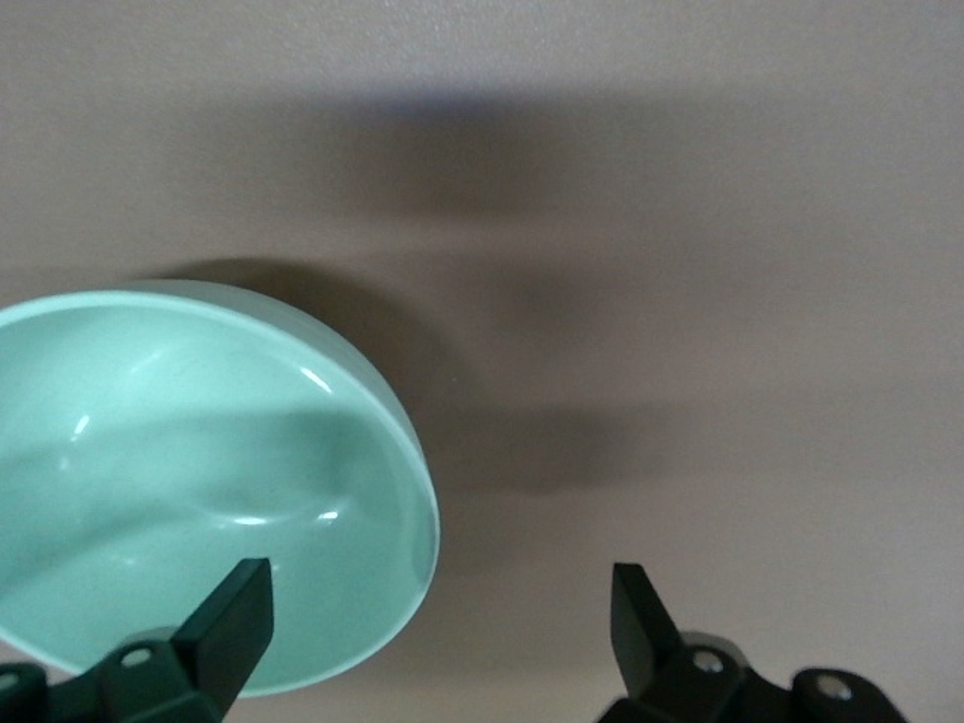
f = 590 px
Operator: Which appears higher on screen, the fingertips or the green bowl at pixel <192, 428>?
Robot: the green bowl at pixel <192, 428>
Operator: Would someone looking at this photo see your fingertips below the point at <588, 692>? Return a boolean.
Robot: false
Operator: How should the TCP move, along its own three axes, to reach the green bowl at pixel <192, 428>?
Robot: left 8.4 cm, up 3.6 cm and forward 2.8 cm
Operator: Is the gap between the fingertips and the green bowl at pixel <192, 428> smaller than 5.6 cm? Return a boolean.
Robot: false
